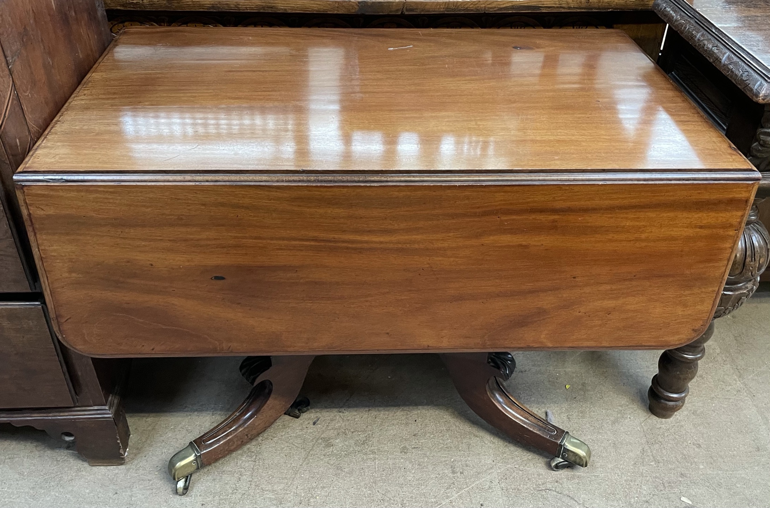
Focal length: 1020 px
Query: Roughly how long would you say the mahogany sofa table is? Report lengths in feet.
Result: 3.4
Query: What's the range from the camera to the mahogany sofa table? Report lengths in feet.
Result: 4.6
